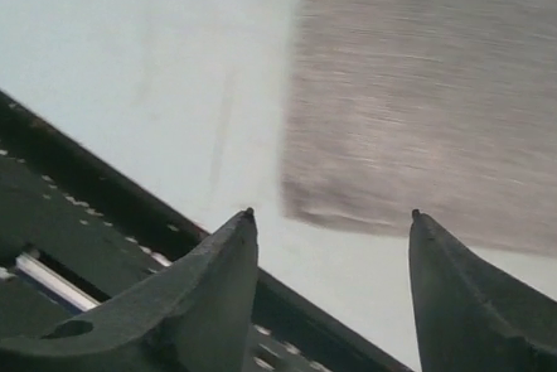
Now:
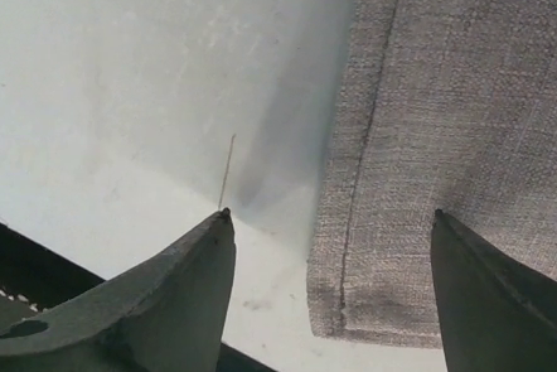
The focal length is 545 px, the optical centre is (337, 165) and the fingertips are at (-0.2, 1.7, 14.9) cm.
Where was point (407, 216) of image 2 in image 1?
[347, 126]
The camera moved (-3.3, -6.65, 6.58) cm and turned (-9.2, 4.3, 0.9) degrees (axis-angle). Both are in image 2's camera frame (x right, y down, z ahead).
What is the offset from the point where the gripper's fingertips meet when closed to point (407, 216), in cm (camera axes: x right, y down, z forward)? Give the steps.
In image 1: (347, 126)
Lens distortion: small
Corrected for the turn = (347, 126) rotated by (9.2, -4.3, -0.9) degrees = (304, 36)
Parallax in y = 36 - 216 = -180 px
Pixels from centre = 36 - 165 = -129 px
Depth = (focal length * move down - pixels from centre * move ahead) / parallax = (545 * (-6.65) - (-129) * 6.58) / (-180) = (-3624.25 - (-848.82)) / (-180) = -2775.43 / (-180) = 15.4 cm
Right of the camera = (x - centre x) * depth / focal length = (407 - 337) * 15.4 / 545 = 2.0 cm
Down from the camera = (y - centre y) * depth / focal length = (216 - 165) * 15.4 / 545 = 1.4 cm
From the fingertips = (right, down, depth) - fingertips = (2.0, 1.4, 15.4) - (-0.2, 1.7, 14.9) = (2.2, -0.3, 0.5) cm
Is that point where the fingertips would close? maybe
